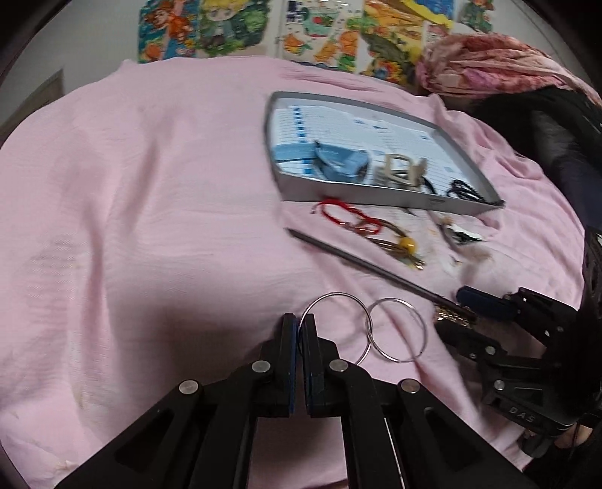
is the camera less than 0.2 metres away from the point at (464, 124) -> No.
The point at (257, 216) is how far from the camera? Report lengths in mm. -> The point at (257, 216) sits about 152 millimetres away.
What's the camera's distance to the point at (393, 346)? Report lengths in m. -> Close to 0.126 metres.
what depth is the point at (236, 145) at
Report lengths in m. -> 0.207 metres, roughly.
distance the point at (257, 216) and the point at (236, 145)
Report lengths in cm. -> Around 10.8 centimetres.
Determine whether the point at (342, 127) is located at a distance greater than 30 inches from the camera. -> No.
